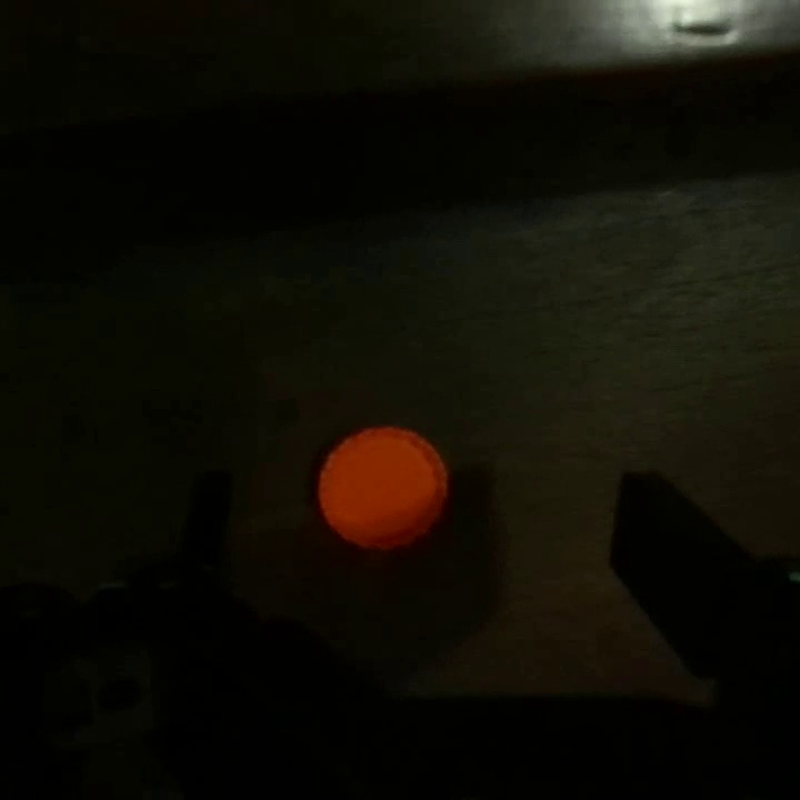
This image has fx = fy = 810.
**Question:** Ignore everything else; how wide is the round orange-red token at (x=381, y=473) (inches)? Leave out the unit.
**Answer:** 1.3

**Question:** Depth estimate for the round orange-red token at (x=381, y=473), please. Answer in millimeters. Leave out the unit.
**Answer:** 204

